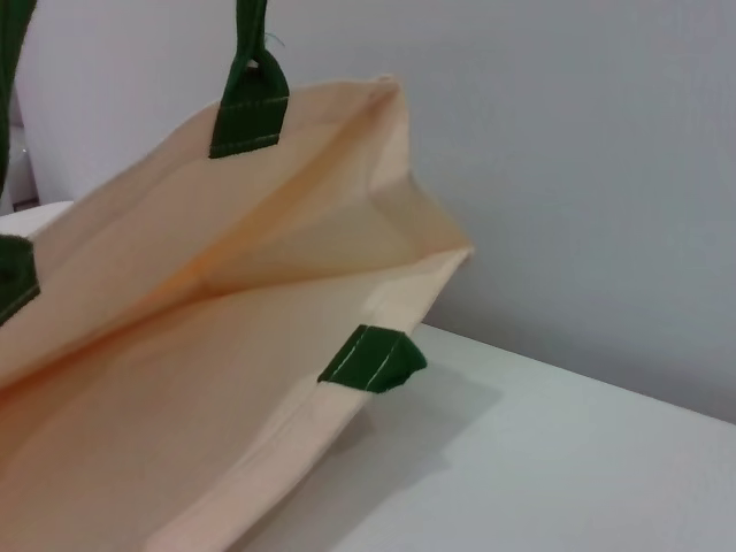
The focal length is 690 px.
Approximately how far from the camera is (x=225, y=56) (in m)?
0.58

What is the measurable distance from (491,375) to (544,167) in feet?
0.43

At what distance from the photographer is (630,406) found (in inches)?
15.16

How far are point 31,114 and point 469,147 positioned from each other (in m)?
0.58

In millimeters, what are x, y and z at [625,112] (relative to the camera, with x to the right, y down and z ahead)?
(137, -91, 386)

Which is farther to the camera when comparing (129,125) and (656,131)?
(129,125)

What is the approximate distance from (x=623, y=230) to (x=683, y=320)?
0.06m

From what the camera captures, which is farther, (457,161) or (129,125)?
(129,125)

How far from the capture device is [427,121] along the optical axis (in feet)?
1.54

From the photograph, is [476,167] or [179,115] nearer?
[476,167]

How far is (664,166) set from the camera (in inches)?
15.03

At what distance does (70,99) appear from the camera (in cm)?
73.9

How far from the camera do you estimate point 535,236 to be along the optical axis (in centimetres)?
44.4

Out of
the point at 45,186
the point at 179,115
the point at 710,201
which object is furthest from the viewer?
the point at 45,186

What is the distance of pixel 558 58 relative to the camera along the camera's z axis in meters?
0.40

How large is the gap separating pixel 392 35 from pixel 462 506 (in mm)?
306

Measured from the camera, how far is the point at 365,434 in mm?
370

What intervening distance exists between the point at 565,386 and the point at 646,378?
6.1 cm

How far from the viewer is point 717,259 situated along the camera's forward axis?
1.247 ft

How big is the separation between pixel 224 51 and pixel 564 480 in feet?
1.41

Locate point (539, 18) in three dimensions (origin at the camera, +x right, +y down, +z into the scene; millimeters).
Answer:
(93, -147, 400)

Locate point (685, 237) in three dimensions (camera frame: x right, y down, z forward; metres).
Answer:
(0.171, -0.022, 0.386)

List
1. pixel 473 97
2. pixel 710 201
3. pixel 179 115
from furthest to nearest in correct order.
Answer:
1. pixel 179 115
2. pixel 473 97
3. pixel 710 201
